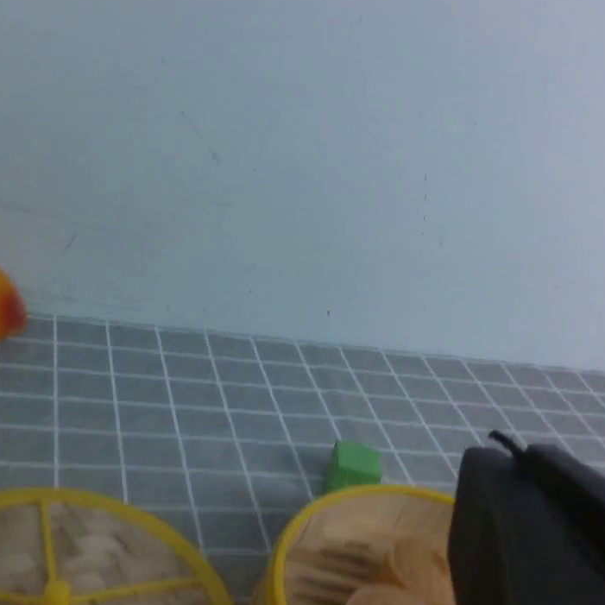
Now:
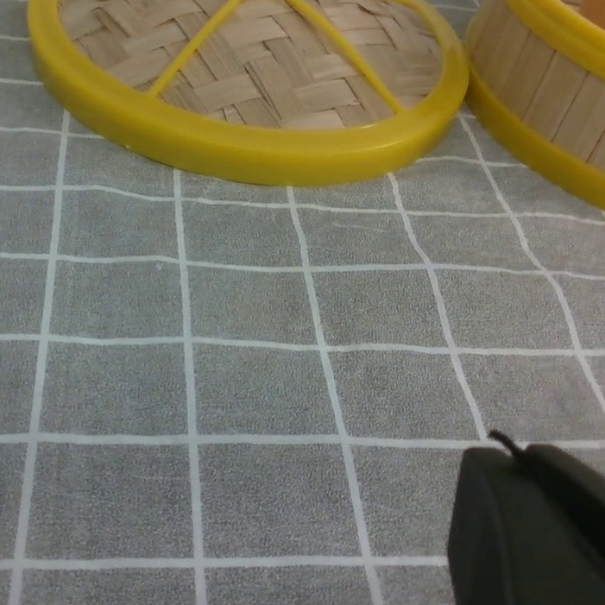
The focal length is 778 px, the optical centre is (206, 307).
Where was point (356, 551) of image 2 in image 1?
out of view
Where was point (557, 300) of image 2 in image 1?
out of view
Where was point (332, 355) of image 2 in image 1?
out of view
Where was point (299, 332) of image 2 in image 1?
out of view
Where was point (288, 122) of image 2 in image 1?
out of view
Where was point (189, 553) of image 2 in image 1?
out of view
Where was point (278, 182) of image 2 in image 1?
out of view
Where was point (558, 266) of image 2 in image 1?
out of view
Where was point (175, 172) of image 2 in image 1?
out of view
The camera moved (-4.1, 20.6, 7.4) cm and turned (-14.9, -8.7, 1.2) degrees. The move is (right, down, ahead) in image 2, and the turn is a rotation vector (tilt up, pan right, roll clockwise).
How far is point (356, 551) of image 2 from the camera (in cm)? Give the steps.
In image 1: out of view, so can't triangulate
Depth by eye ≈ 21.7 cm
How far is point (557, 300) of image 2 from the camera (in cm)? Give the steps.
In image 1: out of view, so can't triangulate
Depth by eye ≈ 30.0 cm
